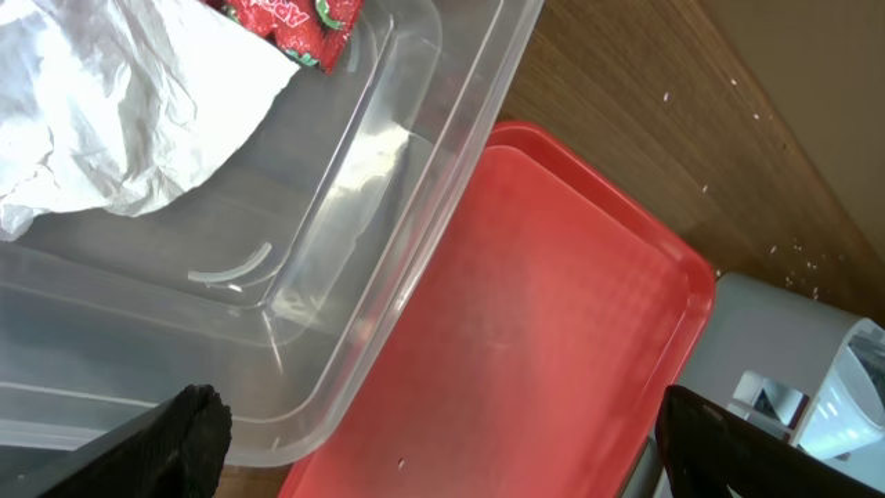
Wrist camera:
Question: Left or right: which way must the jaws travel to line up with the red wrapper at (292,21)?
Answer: left

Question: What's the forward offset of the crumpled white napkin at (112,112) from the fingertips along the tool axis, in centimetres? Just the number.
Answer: 8.8

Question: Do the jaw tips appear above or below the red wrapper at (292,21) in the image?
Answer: below

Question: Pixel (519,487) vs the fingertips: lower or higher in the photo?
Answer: lower

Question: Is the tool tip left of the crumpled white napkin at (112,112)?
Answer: no

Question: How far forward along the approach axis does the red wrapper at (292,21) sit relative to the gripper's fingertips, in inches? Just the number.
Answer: 5.3

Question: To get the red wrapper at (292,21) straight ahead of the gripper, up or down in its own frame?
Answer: up

